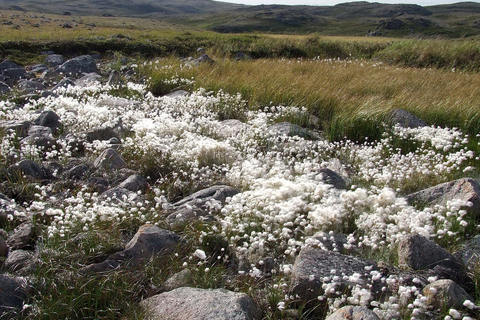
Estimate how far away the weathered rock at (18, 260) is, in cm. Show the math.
Edges: (2, 265), (35, 265)
True size ≈ 34.6 cm
Size in the image = 35 − 2 = 33 px
Focal length ≈ 400 px
Distance from the camera = focal length × true size / size in the image = 400 × 34.6 / 33 = 419.4 cm
